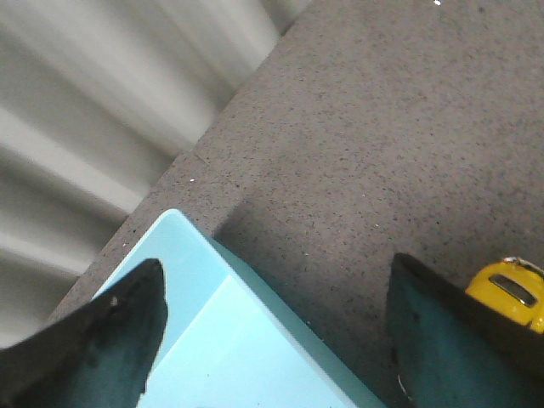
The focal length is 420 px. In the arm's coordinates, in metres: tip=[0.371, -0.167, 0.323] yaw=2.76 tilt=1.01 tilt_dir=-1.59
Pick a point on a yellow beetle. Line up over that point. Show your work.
Yellow beetle: pixel (508, 285)
Where the gripper would land: (419, 393)
Gap right in the image ≈ 0.066 m
Gap up in the image ≈ 0.053 m
Image right, in the arm's axes = (cos(yaw), sin(yaw)) = (cos(2.76), sin(2.76)) = (-0.928, 0.372)
Image up, in the arm's axes = (-sin(yaw), cos(yaw)) = (-0.372, -0.928)
Move = gap right * image right + gap up * image up = 0.066 * (-0.928, 0.372) + 0.053 * (-0.372, -0.928) = (-0.081, -0.025) m
New position = tip + move = (0.371, -0.167) + (-0.081, -0.025) = (0.290, -0.192) m
Length of the move = sqrt((-0.081)^2 + (-0.025)^2) = 0.085 m
Lined up already (within 0.02 m)? 0.085 >= 0.02, so no
